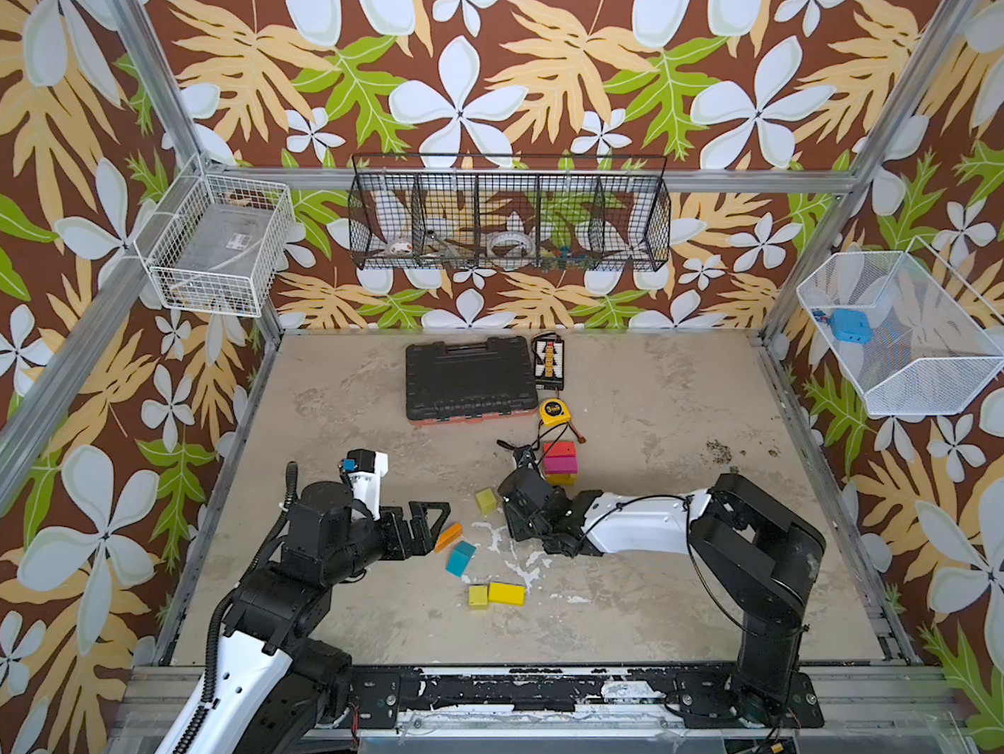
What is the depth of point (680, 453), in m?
1.03
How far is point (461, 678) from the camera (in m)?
0.78
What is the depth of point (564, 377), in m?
1.13
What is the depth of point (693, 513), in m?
0.53
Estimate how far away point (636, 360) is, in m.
1.18
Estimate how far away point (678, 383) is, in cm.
114.0
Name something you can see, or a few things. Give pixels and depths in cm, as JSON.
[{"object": "yellow rectangular block", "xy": [512, 594], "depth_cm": 84.4}, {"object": "black tool case", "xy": [492, 380], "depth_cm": 109.2}, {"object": "small black bit holder", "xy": [548, 349], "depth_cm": 117.7}, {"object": "teal block", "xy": [461, 555], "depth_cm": 87.1}, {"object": "lime small cube", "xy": [480, 595], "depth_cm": 83.1}, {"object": "black base rail", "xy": [690, 697], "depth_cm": 75.6}]
